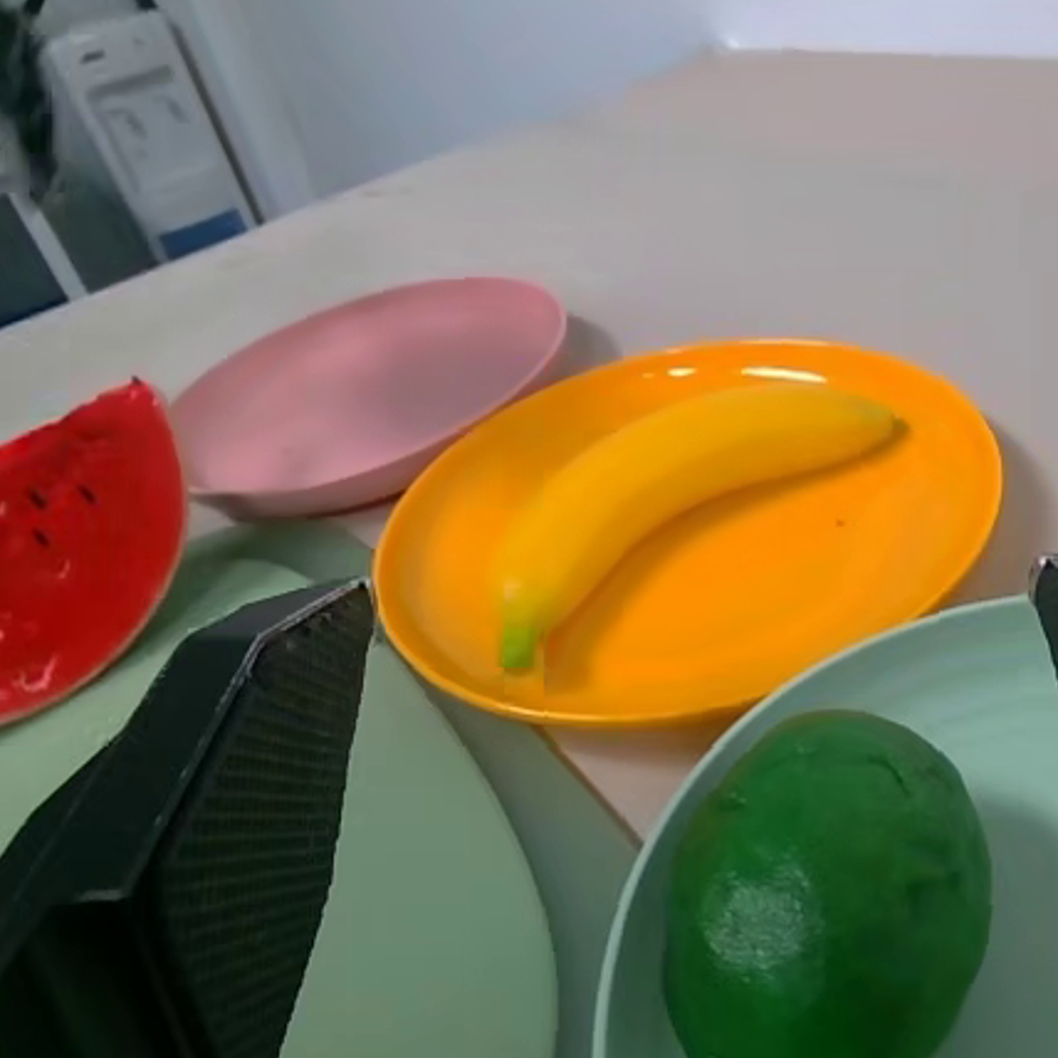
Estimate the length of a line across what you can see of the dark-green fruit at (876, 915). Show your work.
True span ≈ 5.3 cm
Opposite edges: (668, 915), (990, 915)
Apparent span = 990 - 668 = 322 px
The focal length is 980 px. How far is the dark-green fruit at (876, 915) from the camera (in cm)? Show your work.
Depth = focal length × true span / apparent span = 980 × 5.3 / 322 = 16.1 cm
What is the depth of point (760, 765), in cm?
18.0
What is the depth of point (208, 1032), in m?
0.064
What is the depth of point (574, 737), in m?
0.256
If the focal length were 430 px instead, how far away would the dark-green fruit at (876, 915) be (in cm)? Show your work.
Depth = focal length × true span / apparent span = 430 × 5.3 / 322 = 7.1 cm
